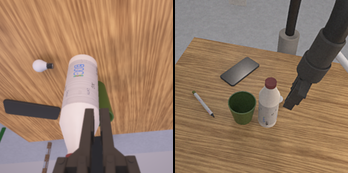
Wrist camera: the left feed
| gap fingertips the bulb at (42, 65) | 16.6 centimeters |
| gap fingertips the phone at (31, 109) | 30.9 centimeters |
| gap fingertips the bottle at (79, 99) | 5.6 centimeters |
